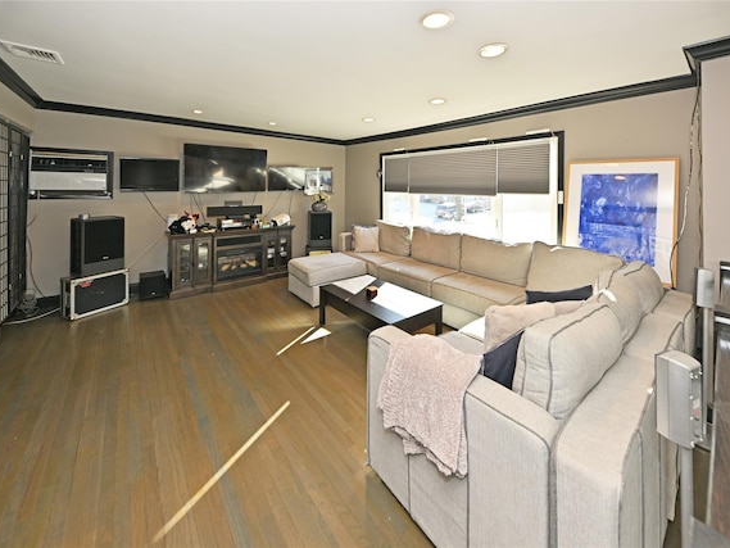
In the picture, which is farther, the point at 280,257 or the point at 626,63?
the point at 280,257

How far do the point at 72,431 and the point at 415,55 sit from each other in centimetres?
317

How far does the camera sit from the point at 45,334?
3483 mm

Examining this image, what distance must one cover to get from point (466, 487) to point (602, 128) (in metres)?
3.53

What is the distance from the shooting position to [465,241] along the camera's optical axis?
4.46 m

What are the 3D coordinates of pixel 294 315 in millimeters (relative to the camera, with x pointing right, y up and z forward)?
(-818, -471, 4241)

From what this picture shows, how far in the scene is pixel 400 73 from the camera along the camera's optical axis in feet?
9.50

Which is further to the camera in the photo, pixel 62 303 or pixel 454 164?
pixel 454 164

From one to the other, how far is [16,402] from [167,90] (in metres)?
2.79

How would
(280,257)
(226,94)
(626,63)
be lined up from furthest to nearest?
(280,257) → (226,94) → (626,63)

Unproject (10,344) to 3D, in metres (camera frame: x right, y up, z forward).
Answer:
(-3.19, -0.64, 3.23)

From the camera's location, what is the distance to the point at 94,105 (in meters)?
4.05

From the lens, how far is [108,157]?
175 inches

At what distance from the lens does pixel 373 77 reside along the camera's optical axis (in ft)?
9.81

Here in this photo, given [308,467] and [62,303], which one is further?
[62,303]

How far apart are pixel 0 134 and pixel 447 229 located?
4796mm

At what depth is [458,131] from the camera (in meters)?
4.81

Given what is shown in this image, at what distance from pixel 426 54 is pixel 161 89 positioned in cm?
246

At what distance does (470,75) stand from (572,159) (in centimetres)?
153

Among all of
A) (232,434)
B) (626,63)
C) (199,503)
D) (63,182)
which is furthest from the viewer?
(63,182)

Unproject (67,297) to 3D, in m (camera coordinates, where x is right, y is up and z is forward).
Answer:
(-3.21, -0.25, 3.88)

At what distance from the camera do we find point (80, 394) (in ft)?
8.20

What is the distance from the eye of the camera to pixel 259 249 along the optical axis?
5653mm
